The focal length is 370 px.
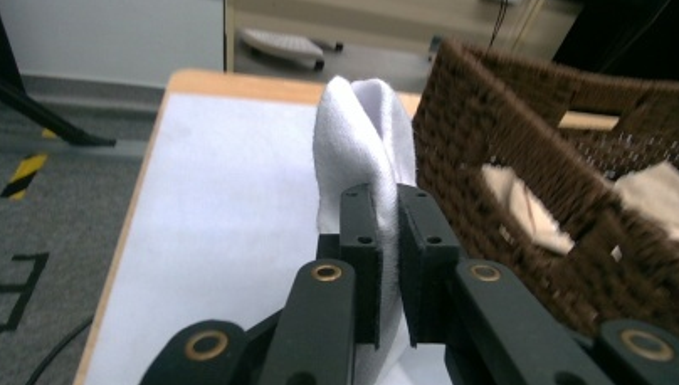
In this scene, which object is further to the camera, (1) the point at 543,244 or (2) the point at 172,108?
(2) the point at 172,108

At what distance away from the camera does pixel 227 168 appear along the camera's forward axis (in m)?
0.296

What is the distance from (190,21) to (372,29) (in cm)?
66.5

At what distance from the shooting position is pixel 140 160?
119.1 centimetres

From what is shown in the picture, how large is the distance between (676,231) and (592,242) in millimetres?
272

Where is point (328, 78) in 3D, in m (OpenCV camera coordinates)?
(-0.057, -0.602, 1.929)

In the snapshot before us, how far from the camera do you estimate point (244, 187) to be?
11.19 inches

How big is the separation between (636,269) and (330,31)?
1439 millimetres

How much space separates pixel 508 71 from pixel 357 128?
0.770 ft

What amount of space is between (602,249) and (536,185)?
44 mm

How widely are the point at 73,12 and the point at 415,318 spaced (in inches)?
60.54

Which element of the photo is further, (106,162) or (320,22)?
(320,22)

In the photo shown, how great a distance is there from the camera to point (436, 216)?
0.089 metres

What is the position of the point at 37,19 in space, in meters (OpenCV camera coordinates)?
(-0.969, -0.556, 1.184)

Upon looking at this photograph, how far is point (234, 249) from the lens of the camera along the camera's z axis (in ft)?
0.783

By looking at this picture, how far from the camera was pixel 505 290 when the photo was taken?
0.210ft

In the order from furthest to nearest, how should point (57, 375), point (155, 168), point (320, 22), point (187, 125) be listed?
point (320, 22) > point (57, 375) > point (187, 125) > point (155, 168)

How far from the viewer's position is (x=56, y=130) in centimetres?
110.8

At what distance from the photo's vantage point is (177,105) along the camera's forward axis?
0.349 metres

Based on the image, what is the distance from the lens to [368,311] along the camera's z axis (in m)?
0.080

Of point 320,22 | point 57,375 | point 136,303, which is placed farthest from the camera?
point 320,22

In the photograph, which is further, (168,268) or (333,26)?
(333,26)

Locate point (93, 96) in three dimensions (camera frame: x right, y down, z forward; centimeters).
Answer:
(-91.5, -35.6, 136.3)
